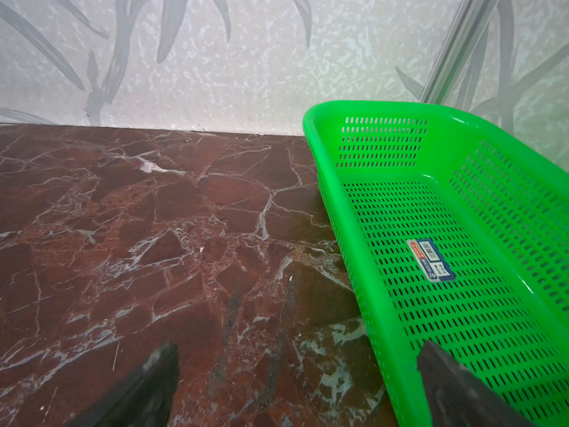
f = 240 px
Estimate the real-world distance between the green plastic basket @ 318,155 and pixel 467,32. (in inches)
That's roughly 13.9 inches.

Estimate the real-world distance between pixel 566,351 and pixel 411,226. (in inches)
That's roughly 6.7 inches.

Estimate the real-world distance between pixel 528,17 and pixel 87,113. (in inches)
That's roughly 26.4 inches.

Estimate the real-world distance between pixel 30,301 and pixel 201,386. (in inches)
That's roughly 6.7 inches.

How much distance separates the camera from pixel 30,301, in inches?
Around 8.7 inches.

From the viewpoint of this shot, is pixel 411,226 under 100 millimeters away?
no

